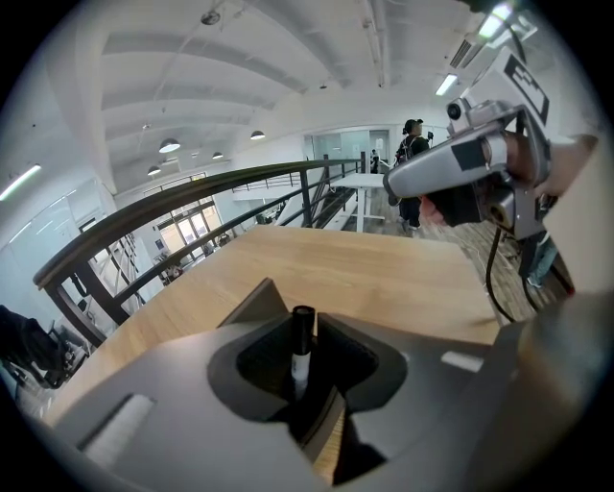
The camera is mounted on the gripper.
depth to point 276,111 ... 4.04 m
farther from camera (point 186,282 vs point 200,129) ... point 200,129
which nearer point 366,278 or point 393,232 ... point 366,278
